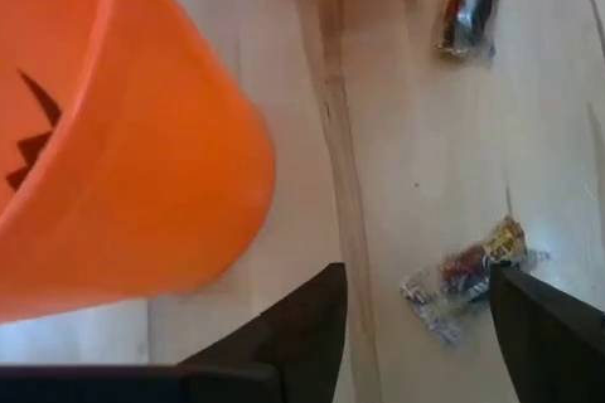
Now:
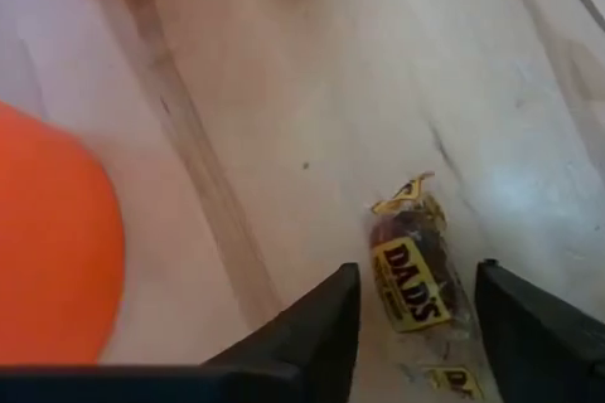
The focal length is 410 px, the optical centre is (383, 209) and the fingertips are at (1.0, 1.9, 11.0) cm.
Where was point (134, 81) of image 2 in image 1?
[310, 86]
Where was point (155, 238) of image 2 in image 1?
[294, 195]
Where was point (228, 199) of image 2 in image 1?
[355, 189]
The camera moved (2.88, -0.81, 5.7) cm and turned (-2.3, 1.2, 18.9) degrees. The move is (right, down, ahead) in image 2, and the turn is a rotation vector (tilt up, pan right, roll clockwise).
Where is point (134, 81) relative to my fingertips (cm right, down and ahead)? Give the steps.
Same point in image 1: (310, 86)
Lens distortion: small
With the camera's turn undone = (310, 86) rotated by (2.3, -1.2, -18.9) degrees = (261, 100)
Parallax in x = 261 - 134 = 127 px
Pixels from centre = 261 - 383 = -122 px
Depth = (focal length * move right - pixels from centre * move ahead) / parallax = (410 * 2.88 - (-122) * 5.7) / 127 = (1180.8 - (-695.4)) / 127 = 1876.2 / 127 = 14.8 cm
Right of the camera = (x - centre x) * depth / focal length = (134 - 383) * 14.8 / 410 = -9.0 cm
Down from the camera = (y - centre y) * depth / focal length = (81 - 209) * 14.8 / 410 = -4.6 cm
From the fingertips = (right, down, depth) - fingertips = (-9.0, -4.6, 14.8) - (1.0, 1.9, 11.0) = (-10.0, -6.5, 3.8) cm
Between the fingers? no
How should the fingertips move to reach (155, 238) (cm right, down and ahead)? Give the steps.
Same point in image 1: (294, 195)
Lens distortion: small
With the camera's turn undone = (294, 195) rotated by (2.3, -1.2, -18.9) degrees = (283, 210)
Parallax in x = 283 - 155 = 128 px
Pixels from centre = 283 - 383 = -100 px
Depth = (focal length * move right - pixels from centre * move ahead) / parallax = (410 * 2.88 - (-100) * 5.7) / 128 = (1180.8 - (-570)) / 128 = 1750.8 / 128 = 13.7 cm
Right of the camera = (x - centre x) * depth / focal length = (155 - 383) * 13.7 / 410 = -7.6 cm
Down from the camera = (y - centre y) * depth / focal length = (238 - 209) * 13.7 / 410 = 1.0 cm
From the fingertips = (right, down, depth) - fingertips = (-7.6, 1.0, 13.7) - (1.0, 1.9, 11.0) = (-8.6, -0.9, 2.7) cm
Between the fingers? no
